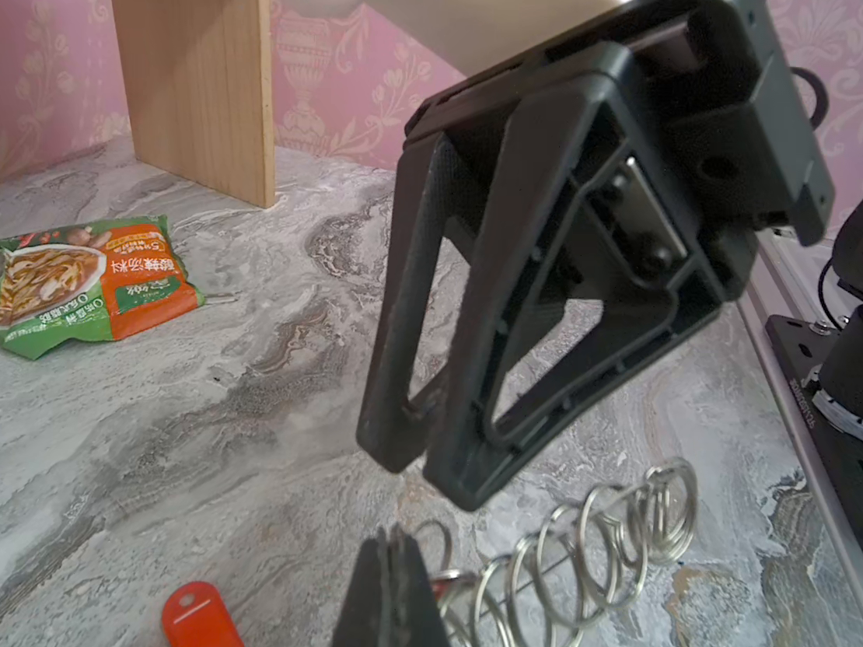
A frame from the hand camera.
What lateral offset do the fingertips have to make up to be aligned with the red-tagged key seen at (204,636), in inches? Best guess: 2.7 inches left.
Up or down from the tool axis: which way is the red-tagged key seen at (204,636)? Move down.
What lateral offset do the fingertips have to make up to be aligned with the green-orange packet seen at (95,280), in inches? Best guess: 8.1 inches left.
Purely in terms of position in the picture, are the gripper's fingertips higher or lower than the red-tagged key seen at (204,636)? The gripper's fingertips are higher in the picture.
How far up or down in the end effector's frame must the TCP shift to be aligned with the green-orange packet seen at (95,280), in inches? Move the gripper 3.5 inches down.
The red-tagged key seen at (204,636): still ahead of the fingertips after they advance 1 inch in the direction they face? yes
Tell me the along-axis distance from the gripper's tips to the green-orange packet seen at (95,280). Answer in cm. 26.7 centimeters or so.
